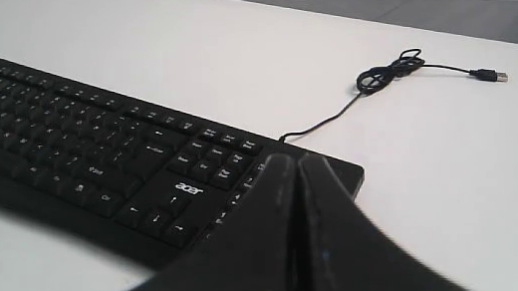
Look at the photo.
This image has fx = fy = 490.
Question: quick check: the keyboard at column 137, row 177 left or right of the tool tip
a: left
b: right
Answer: a

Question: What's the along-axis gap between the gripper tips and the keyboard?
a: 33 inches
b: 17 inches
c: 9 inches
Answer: c

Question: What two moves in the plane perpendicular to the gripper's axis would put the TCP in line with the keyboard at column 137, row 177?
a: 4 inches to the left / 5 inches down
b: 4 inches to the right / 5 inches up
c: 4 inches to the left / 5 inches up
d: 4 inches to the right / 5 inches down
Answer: a

